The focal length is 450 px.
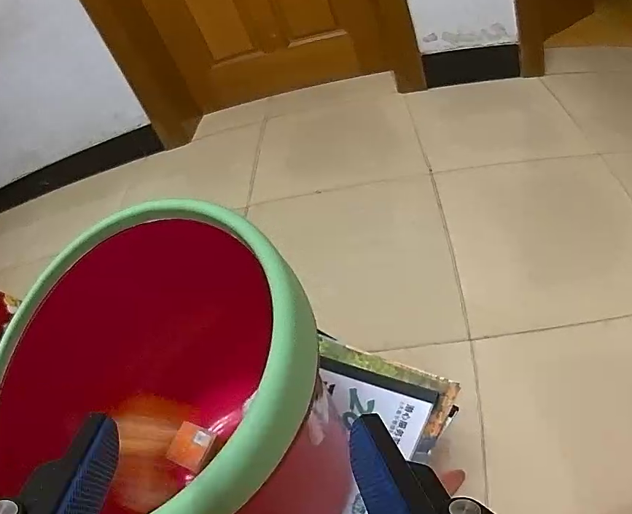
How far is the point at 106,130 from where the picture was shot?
1.58 metres

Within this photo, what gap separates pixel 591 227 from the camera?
86.5 cm

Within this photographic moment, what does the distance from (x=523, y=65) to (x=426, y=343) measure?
1.09 metres

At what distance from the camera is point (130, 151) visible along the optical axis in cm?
163.8

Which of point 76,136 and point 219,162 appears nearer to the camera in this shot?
point 219,162

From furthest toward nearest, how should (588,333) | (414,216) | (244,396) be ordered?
(414,216)
(588,333)
(244,396)

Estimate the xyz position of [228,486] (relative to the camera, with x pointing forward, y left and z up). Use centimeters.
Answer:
(16.2, 3.3, -9.2)

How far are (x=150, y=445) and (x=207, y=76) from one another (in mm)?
1541

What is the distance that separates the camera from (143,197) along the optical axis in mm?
1441

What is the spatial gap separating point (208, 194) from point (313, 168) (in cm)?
32.7

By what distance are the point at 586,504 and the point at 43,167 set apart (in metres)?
2.10

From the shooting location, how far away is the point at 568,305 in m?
0.76

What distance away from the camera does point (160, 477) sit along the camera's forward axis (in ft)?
1.25

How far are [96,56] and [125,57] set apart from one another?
11.3 centimetres

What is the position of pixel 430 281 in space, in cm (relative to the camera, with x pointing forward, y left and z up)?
(88.9, -23.1, -4.5)

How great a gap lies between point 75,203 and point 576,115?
5.873ft

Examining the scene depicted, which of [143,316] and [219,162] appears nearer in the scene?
[143,316]

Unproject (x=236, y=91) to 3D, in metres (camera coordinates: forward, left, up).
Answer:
(1.665, 0.289, 0.652)

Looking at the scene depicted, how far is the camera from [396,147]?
123.7 centimetres

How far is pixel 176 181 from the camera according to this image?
4.751ft

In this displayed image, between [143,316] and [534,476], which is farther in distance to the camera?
[534,476]

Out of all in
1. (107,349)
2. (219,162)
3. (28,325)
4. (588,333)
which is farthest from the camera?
(219,162)

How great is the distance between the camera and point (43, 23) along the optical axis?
1.22 metres
